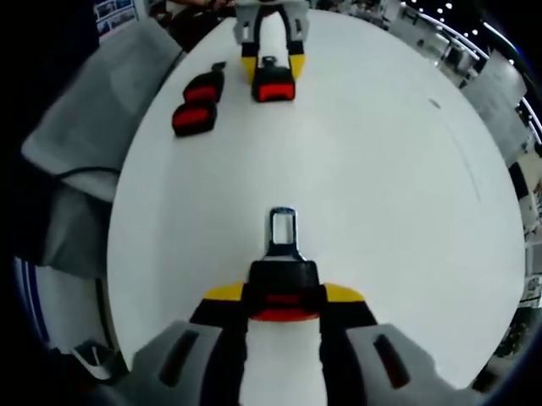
i need the depth for the spot at (331, 126)
Answer: 191 millimeters
Out of the spot at (371, 307) and the spot at (306, 139), which one is the farther away?
Answer: the spot at (306, 139)
I'd like the distance from the camera to the spot at (179, 147).
Answer: 182 millimeters
Where along the depth axis is the spot at (164, 173), counting from the camera?
Answer: 170 millimeters
Camera-to-spot at (286, 336) range?
Answer: 120 millimeters
How far back from the lens is the spot at (306, 85)?
Answer: 222 millimeters
In the actual world, the spot at (306, 139) is how far from the spot at (371, 307)?
Answer: 181 millimeters
